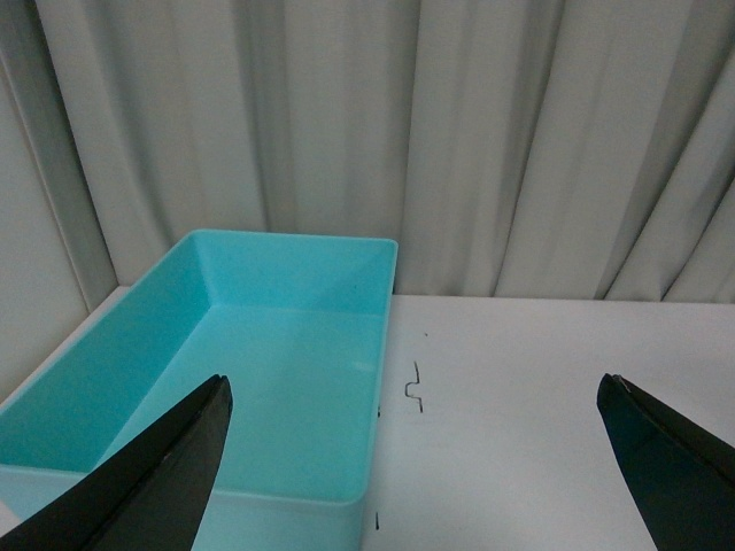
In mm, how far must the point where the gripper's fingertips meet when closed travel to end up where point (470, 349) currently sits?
431

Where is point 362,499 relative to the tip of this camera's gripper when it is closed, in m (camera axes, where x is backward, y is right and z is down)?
(-0.143, -0.011, 0.095)

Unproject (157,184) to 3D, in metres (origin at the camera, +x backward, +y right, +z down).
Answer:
(-0.535, -0.246, -0.115)

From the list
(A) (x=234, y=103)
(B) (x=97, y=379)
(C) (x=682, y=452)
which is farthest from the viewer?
(A) (x=234, y=103)

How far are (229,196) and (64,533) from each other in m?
0.494

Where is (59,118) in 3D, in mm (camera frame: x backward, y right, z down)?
(-494, -335, -178)

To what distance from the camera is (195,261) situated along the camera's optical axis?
0.533 meters

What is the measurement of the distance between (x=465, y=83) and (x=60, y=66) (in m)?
0.410

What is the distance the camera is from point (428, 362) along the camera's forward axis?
0.495 meters

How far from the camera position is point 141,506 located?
0.222 ft

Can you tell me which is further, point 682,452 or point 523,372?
point 523,372

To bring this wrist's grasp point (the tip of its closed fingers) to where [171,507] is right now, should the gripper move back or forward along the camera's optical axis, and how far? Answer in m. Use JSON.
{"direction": "back", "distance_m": 0.025}

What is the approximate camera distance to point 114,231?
1.865ft

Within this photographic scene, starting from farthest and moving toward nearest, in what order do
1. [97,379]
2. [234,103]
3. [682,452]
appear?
[234,103], [97,379], [682,452]

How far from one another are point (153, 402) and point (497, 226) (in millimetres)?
416

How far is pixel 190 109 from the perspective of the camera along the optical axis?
0.473m

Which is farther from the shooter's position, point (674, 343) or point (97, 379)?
point (674, 343)

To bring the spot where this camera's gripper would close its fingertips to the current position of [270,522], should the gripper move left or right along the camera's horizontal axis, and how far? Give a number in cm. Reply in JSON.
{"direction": "left", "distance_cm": 6.3}

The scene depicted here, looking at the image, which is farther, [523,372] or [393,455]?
[523,372]

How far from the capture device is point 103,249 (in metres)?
0.580

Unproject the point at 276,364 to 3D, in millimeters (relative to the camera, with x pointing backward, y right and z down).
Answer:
(-485, -96, 87)

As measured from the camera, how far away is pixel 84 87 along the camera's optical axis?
1.534 ft

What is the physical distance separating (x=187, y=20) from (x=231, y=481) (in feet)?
1.360

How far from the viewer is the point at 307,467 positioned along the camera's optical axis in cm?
37.8

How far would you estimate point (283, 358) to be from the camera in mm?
494

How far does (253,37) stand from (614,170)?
39.7 centimetres

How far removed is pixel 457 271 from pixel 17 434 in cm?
46.1
